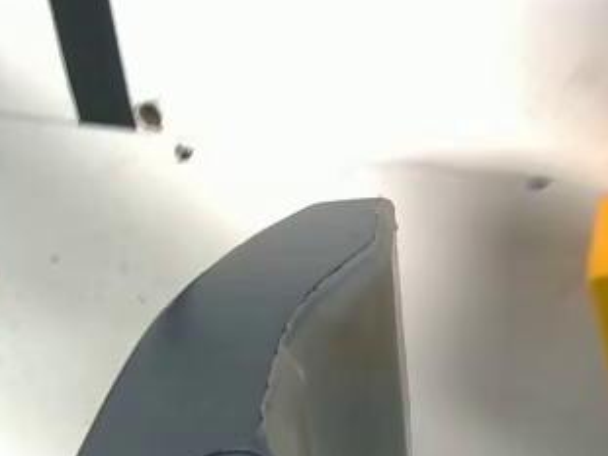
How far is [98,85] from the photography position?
229 millimetres

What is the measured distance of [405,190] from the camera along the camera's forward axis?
207 millimetres

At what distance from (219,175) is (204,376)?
0.146m

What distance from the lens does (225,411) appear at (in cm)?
8.0

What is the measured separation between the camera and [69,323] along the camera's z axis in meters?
0.285

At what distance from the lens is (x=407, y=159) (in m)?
0.202

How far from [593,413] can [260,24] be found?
0.476 ft

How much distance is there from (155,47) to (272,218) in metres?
0.057

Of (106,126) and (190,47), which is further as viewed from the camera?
(106,126)

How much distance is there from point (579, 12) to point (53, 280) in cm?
19.6

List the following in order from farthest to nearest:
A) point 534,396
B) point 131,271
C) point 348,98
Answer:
1. point 131,271
2. point 534,396
3. point 348,98

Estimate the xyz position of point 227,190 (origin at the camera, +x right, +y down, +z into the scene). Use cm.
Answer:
(-2.2, -1.1, 23.0)

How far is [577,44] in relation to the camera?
0.564 ft

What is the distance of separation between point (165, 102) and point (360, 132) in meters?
0.058

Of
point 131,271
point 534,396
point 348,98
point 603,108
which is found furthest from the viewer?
point 131,271

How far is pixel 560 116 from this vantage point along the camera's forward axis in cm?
18.1

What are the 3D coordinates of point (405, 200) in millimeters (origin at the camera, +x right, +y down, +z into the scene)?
(28, -7, 208)

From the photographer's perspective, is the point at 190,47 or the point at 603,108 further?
the point at 190,47

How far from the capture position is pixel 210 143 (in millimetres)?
224

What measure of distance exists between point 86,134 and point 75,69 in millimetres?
20

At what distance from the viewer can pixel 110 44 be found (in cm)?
22.1

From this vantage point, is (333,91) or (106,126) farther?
(106,126)

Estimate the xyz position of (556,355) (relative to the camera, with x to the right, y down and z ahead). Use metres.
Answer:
(0.073, 0.037, 0.213)
